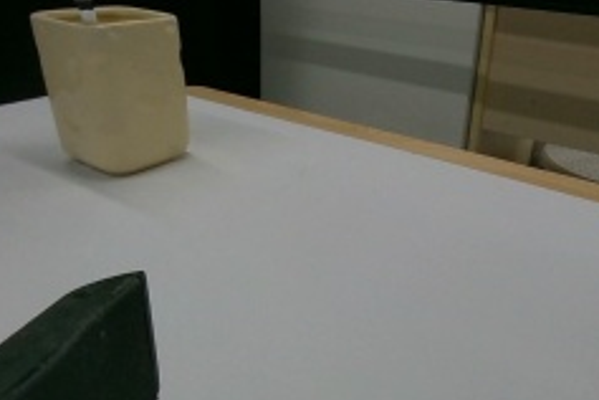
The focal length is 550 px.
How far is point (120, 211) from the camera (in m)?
0.37
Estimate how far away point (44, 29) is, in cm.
38.0
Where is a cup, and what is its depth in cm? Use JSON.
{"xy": [109, 59], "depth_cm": 37.4}
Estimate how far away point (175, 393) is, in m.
0.23
